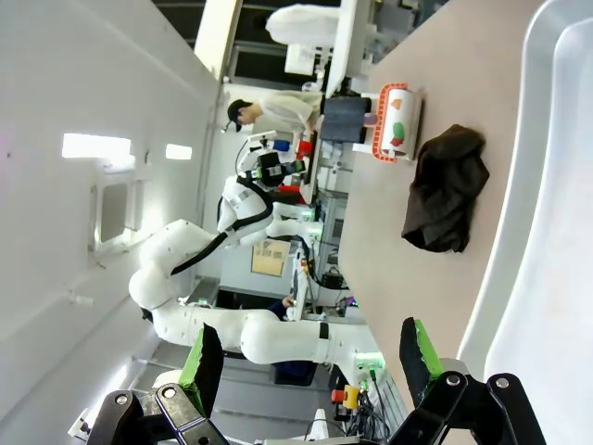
<question>Straight-line distance, the surface at column 32, row 207 to the surface at column 65, row 215?</question>
<answer>Somewhere around 37 cm.</answer>
<question>Straight-line distance, the surface at column 36, row 404 to the surface at column 6, row 208?</question>
<answer>Somewhere around 140 cm.</answer>
<question>Straight-line distance, the surface at column 396, row 266 to the surface at column 200, row 130?</question>
<answer>Somewhere around 488 cm.</answer>
<question>I want the one farther from the camera, the surface at column 6, row 208 or the surface at column 65, row 215.</question>
<answer>It would be the surface at column 65, row 215.</answer>
<question>Which one is more distant from the lens: the surface at column 18, row 189 or the surface at column 396, row 266?</question>
<answer>The surface at column 18, row 189, by depth.</answer>
